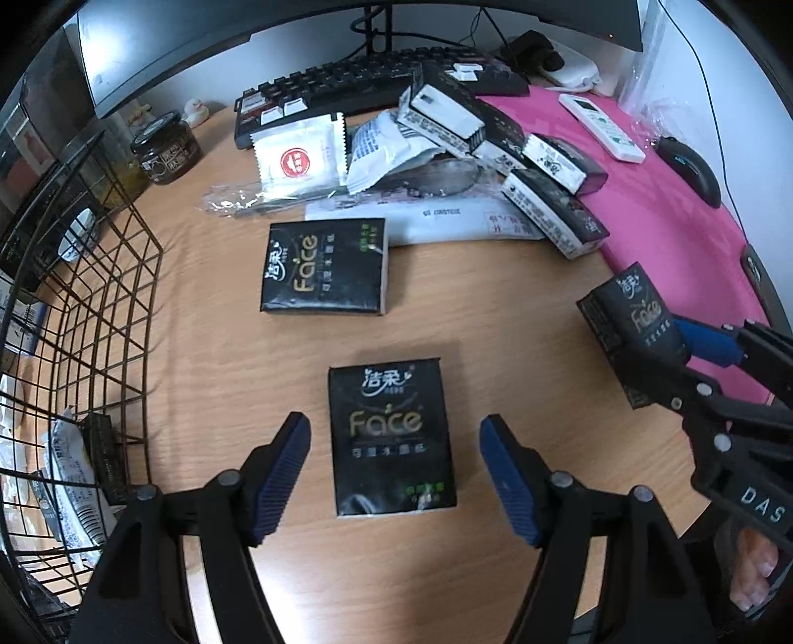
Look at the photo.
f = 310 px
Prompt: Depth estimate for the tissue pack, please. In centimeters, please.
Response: 11.7 centimeters.

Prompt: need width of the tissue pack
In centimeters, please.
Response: 4.8 centimeters.

